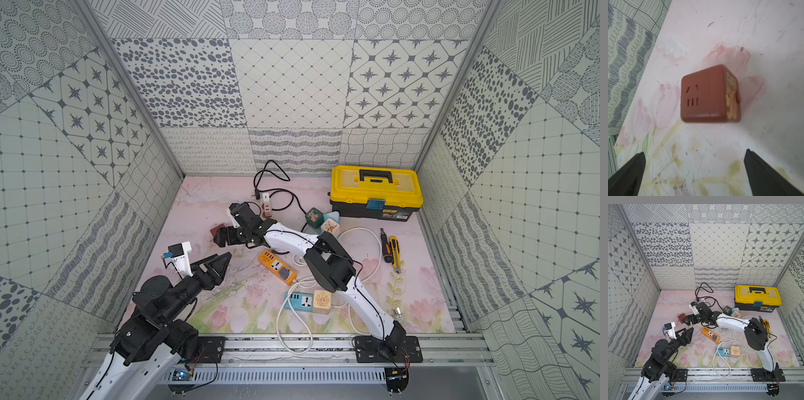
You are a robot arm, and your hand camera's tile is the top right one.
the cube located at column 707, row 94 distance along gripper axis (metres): 0.039
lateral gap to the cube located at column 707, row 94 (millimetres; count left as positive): -14
